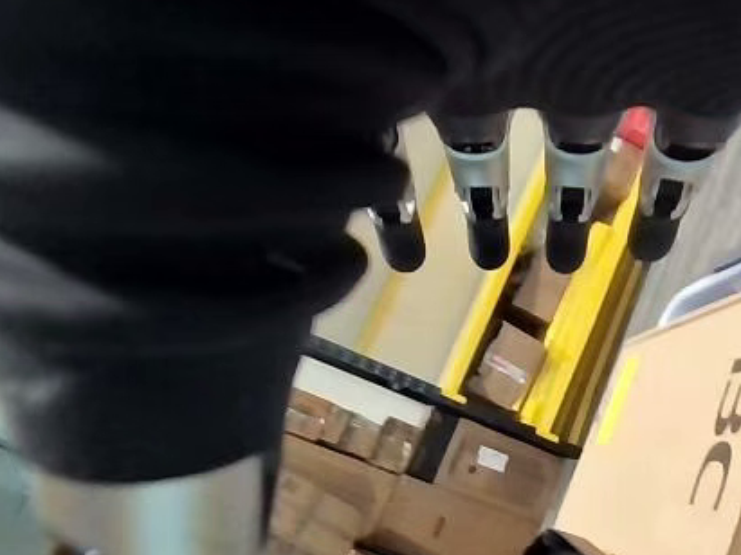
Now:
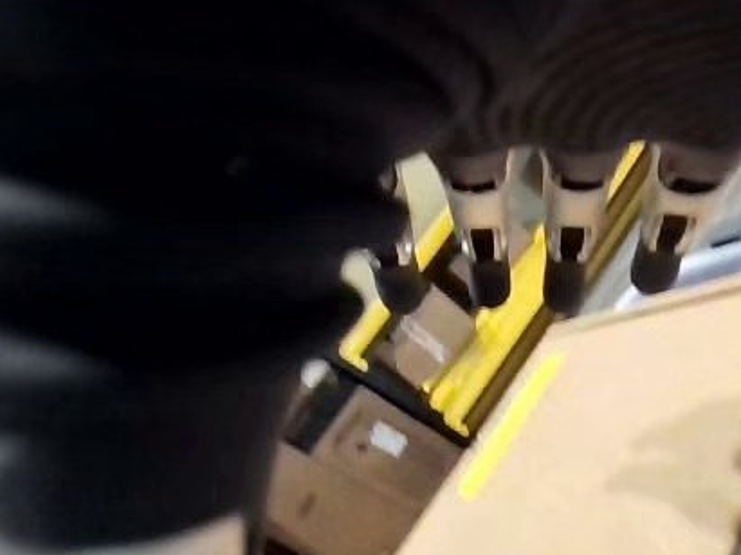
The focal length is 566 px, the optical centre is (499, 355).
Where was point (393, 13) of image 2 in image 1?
on the gripper
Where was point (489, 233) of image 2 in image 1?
moved
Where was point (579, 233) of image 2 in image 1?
moved
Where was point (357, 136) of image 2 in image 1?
on the gripper
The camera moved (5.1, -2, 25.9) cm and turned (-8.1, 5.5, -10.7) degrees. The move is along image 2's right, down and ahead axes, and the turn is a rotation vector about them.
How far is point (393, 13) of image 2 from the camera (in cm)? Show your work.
Match in image 1: it moves with the camera, so can't triangulate
Depth by eye ~ 7.0 cm
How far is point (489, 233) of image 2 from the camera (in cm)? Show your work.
Match in image 1: it moved, so can't triangulate
Depth by eye ~ 18.8 cm
